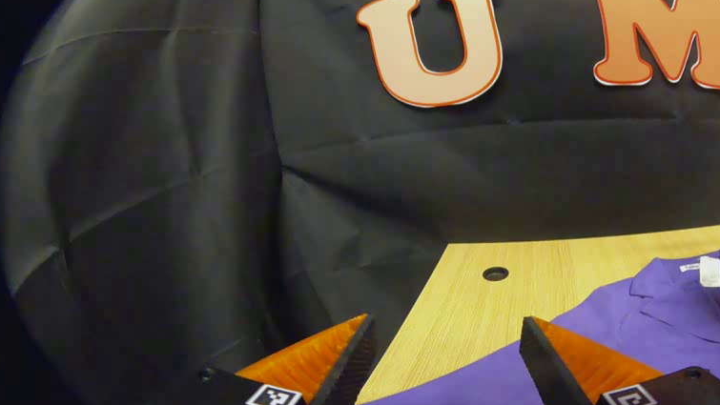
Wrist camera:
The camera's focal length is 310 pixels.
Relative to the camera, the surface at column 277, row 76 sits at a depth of 78.5cm.
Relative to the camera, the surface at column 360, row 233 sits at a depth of 87.2cm.
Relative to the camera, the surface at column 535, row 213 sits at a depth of 62.3cm.
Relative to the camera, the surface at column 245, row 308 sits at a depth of 65.6cm.
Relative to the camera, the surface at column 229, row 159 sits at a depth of 68.7cm.
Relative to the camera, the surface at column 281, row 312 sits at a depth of 77.9cm.
